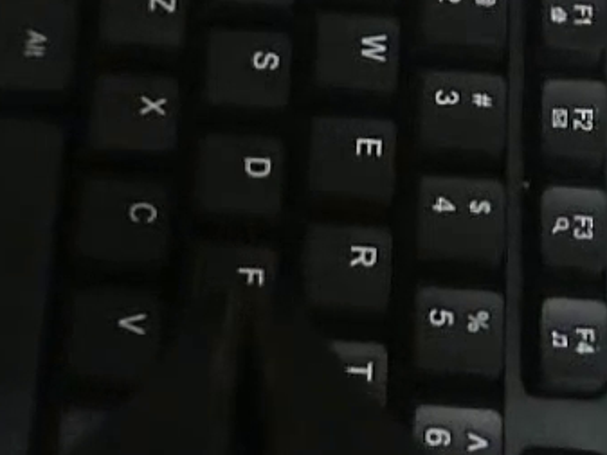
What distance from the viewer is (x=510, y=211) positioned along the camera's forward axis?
0.510 ft

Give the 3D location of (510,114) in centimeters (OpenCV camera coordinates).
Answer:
(3.6, -2.0, 15.7)

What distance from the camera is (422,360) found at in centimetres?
14.9

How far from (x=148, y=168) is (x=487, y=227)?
0.06 meters

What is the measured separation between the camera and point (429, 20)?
6.12 inches

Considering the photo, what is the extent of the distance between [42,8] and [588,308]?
4.15 inches

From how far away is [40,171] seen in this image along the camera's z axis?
5.80 inches

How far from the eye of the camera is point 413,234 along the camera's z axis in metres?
0.15

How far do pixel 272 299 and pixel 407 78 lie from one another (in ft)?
0.19

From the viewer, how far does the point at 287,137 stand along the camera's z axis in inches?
6.03

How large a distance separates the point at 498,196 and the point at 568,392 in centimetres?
3.4

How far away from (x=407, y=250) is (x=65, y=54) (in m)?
0.07

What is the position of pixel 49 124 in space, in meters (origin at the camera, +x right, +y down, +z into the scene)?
(-0.043, -0.017, 0.148)

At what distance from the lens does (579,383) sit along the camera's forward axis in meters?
0.15

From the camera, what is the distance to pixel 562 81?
156 millimetres

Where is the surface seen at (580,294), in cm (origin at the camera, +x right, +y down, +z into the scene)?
(4.6, 1.1, 15.4)

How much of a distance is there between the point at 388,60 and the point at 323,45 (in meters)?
0.01

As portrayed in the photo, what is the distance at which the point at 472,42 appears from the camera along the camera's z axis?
0.16 metres
